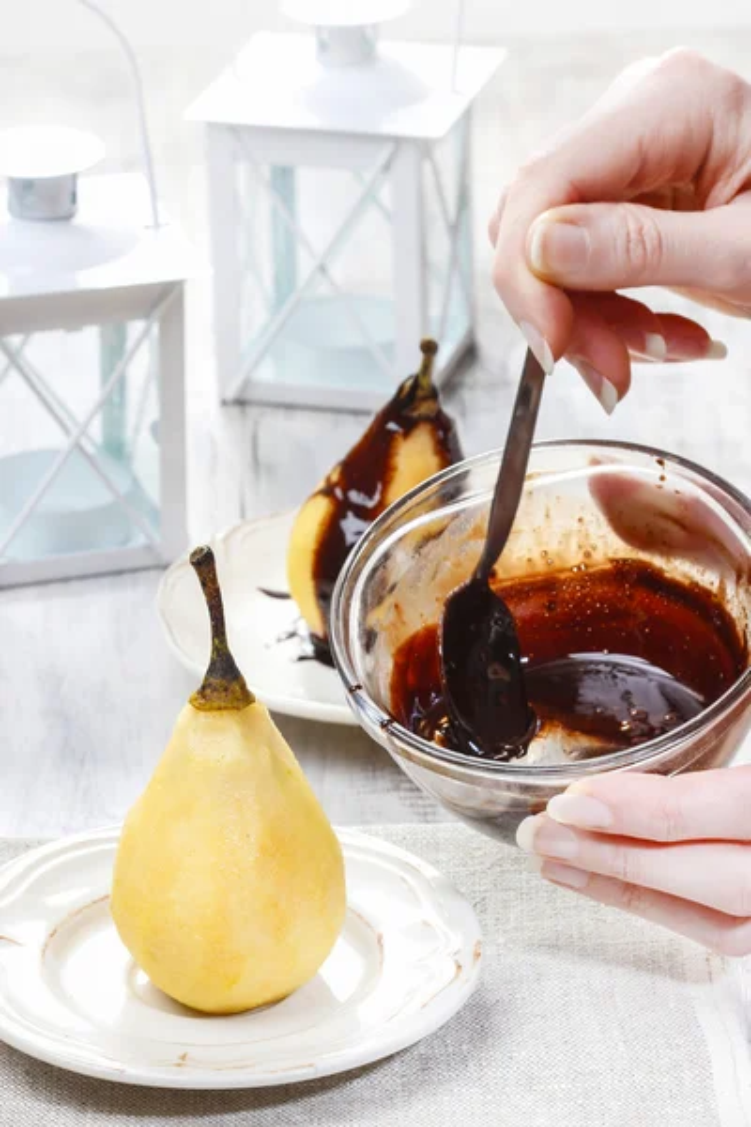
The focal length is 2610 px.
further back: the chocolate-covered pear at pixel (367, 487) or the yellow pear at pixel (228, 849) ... chocolate-covered pear
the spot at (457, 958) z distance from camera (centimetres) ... 71.1
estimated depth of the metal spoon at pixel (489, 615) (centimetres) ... 74.0
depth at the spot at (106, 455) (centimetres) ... 98.4
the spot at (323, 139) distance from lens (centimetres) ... 105.7
